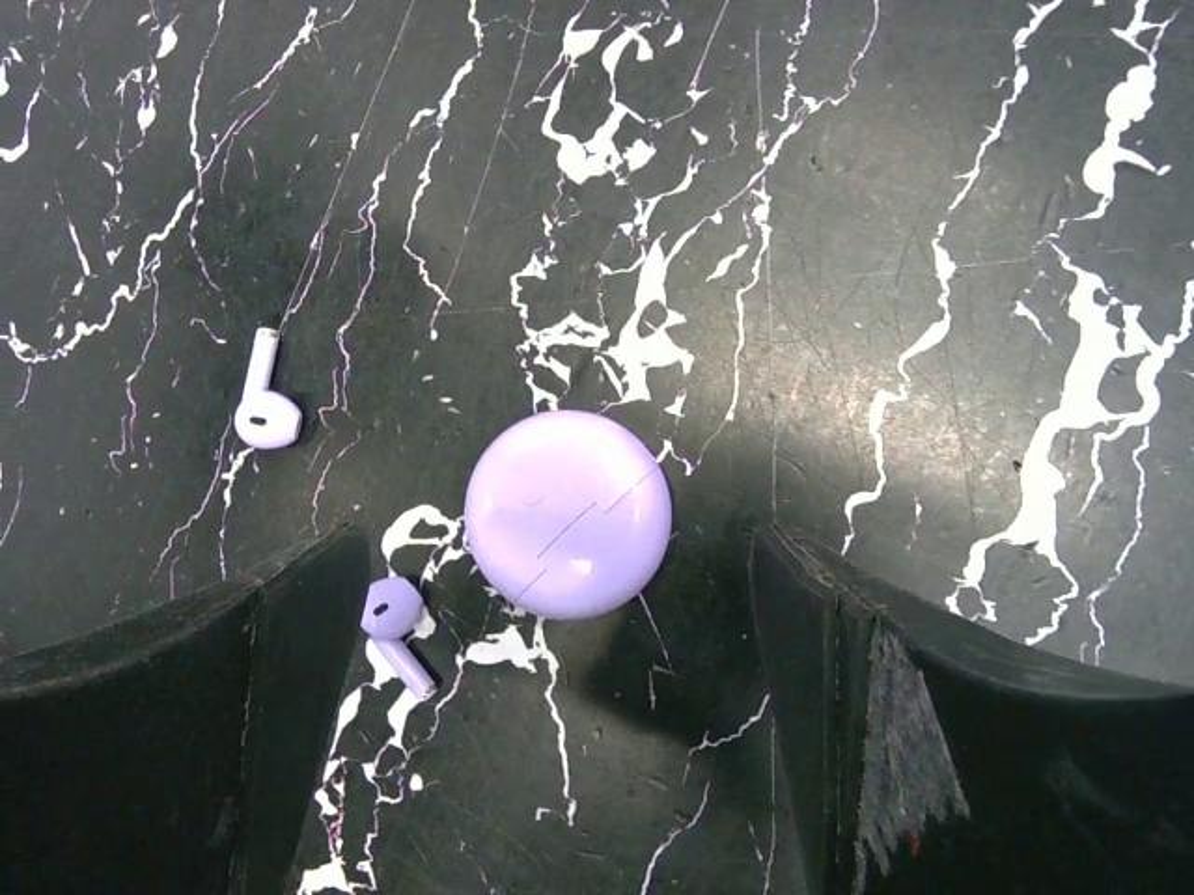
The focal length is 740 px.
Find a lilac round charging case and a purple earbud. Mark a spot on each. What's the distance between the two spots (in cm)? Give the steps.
Lilac round charging case: at (566, 502), depth ≈ 16.6 cm
Purple earbud: at (392, 616), depth ≈ 18.6 cm
Difference in the image plane ≈ 5.4 cm
Depth difference = 18.6 - 16.6 = 2.0 cm
Straight-line distance = sqrt(difference in the image plane^2 + depth difference^2) = sqrt(5.4^2 + 2.0^2) = 5.8 cm
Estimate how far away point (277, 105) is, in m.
0.205
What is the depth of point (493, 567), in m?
0.171
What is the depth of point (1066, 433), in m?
0.163
